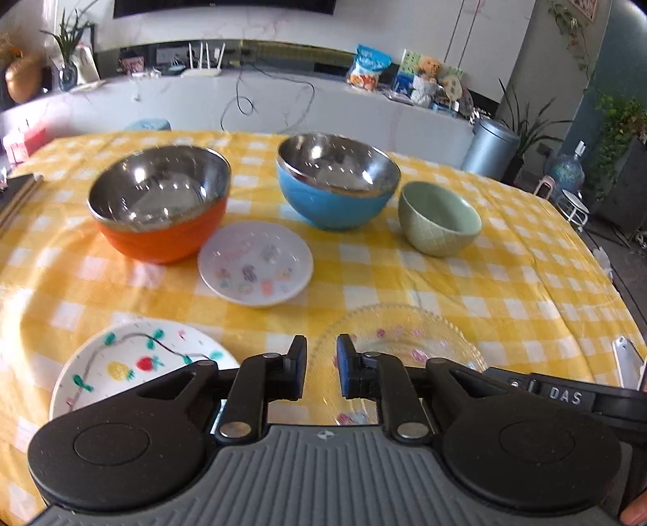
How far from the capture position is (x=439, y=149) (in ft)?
4.925

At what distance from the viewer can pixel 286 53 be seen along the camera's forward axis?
51.59 inches

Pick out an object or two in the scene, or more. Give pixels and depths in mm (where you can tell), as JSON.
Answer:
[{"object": "yellow-and-white checked tablecloth", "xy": [506, 291], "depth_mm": 305}, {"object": "pale green ceramic bowl", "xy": [439, 219]}, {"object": "pineapple", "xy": [117, 370], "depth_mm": 161}, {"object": "clear glass plate", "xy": [404, 336]}]

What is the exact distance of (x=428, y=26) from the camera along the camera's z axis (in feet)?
3.869

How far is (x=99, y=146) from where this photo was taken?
14.52 inches

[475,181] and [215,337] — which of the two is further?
[475,181]

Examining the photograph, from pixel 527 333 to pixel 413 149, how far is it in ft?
4.769

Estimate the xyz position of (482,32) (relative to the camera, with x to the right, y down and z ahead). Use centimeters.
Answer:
(92.3, -138.6, 116.5)

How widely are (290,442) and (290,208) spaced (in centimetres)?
29.3

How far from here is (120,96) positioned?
108.8cm

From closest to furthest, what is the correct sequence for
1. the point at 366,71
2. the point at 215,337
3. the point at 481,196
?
the point at 215,337 < the point at 481,196 < the point at 366,71

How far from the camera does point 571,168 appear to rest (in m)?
1.598

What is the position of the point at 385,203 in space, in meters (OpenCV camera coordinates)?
(0.058, -0.064, 0.282)

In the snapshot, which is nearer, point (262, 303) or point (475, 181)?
point (262, 303)

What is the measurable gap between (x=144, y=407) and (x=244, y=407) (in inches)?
1.05

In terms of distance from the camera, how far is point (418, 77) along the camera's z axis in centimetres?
133.4

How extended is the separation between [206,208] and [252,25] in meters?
1.576

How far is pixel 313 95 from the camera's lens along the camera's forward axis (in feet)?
4.148
